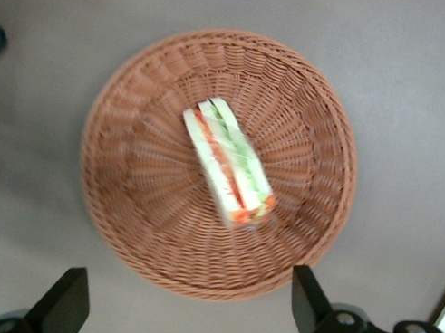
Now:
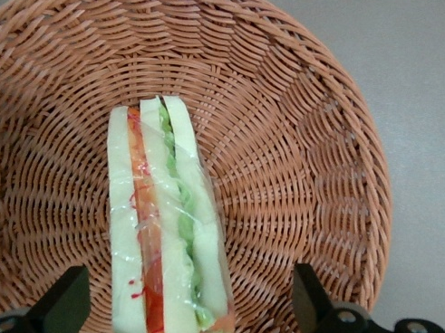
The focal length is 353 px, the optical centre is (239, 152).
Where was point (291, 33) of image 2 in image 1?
[277, 50]
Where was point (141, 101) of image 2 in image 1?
[199, 104]
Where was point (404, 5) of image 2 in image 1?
[345, 11]
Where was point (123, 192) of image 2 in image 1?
[208, 153]
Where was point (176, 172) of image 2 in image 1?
[230, 138]
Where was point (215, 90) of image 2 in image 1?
[239, 89]
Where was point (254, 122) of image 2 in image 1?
[266, 103]
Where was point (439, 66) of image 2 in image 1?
[374, 44]
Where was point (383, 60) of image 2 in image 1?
[338, 47]
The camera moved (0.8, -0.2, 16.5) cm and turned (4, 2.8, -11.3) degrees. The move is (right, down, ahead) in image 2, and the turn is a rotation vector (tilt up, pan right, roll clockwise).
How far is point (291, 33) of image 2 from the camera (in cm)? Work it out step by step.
Same point in image 1: (277, 50)
Lens distortion: small
Corrected for the turn = (277, 50) rotated by (-4, -2.8, 11.3) degrees = (276, 84)
Shift in y = 84 − 33 = 51 px
Pixels from centre = 84 − 152 = -68 px
Depth = (focal length × move down − pixels from centre × move ahead) / shift = (353 × (-0.2) − (-68) × 16.5) / 51 = (-70.6 − (-1122)) / 51 = 1051.4 / 51 = 20.6 cm
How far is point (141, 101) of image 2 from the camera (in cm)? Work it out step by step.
Same point in image 1: (199, 104)
Lens distortion: small
Corrected for the turn = (199, 104) rotated by (-4, -2.8, 11.3) degrees = (190, 120)
Shift in x = 190 − 141 = 49 px
Pixels from centre = 190 − 239 = -49 px
Depth = (focal length × move right − pixels from centre × move ahead) / shift = (353 × 0.8 − (-49) × 16.5) / 49 = (282.4 − (-808.5)) / 49 = 1090.9 / 49 = 22.3 cm
